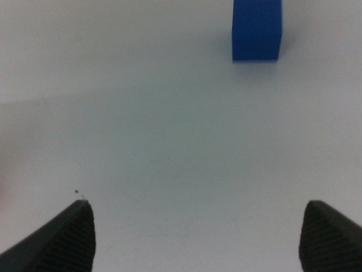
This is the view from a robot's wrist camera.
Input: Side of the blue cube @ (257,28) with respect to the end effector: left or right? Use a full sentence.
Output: The side of the gripper that the blue cube @ (257,28) is on is the right.
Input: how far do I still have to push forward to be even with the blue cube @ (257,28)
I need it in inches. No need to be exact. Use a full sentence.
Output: The forward distance from the fingertips along the tool axis to the blue cube @ (257,28) is 10 inches.
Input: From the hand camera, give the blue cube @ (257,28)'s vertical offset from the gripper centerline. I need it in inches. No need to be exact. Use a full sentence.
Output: In the tool frame, the up-or-down offset from the tool line to the blue cube @ (257,28) is 2 inches up.
